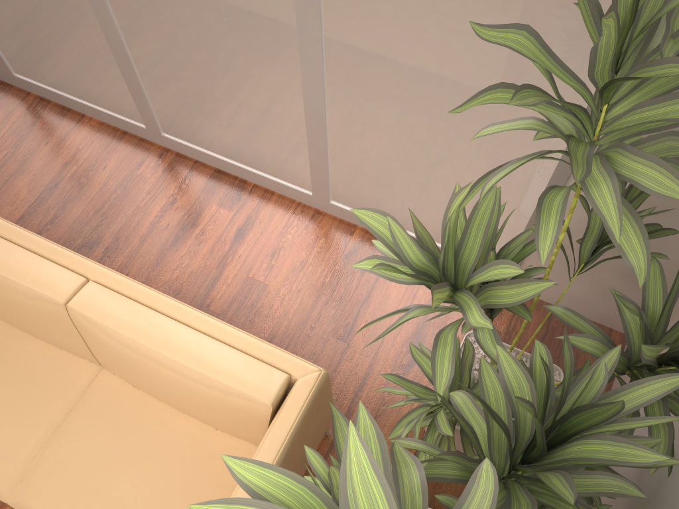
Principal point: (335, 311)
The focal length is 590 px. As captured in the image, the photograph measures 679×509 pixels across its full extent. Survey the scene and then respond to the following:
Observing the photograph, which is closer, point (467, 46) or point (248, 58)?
point (467, 46)

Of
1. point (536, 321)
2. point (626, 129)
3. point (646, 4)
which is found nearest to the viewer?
point (646, 4)

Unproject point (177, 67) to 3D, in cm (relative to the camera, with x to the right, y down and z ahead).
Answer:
(-70, -109, 260)

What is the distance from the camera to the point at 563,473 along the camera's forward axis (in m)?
1.20

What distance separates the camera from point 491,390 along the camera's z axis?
58.6 inches

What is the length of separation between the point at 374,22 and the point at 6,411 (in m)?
1.96

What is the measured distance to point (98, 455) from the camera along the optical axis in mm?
2172

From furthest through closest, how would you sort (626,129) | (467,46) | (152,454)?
(152,454) → (467,46) → (626,129)

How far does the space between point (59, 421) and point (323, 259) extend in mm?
1418

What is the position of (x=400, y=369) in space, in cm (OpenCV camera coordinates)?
(31, 27, 273)

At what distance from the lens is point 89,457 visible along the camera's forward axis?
7.12ft

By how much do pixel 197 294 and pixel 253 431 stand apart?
1080 millimetres

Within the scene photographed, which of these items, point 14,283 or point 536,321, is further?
point 536,321

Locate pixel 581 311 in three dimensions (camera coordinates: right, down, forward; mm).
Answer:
(1173, 2, 2791)

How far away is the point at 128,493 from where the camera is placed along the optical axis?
211cm

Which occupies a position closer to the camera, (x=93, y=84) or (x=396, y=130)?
(x=396, y=130)

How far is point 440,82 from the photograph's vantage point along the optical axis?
1.99 metres

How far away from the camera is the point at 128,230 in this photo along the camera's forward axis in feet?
10.1

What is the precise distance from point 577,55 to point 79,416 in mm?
2111

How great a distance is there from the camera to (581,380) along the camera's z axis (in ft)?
4.25

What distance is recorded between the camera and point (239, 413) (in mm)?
1942

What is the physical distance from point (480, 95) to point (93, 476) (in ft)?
6.01

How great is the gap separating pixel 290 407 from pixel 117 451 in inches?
30.7
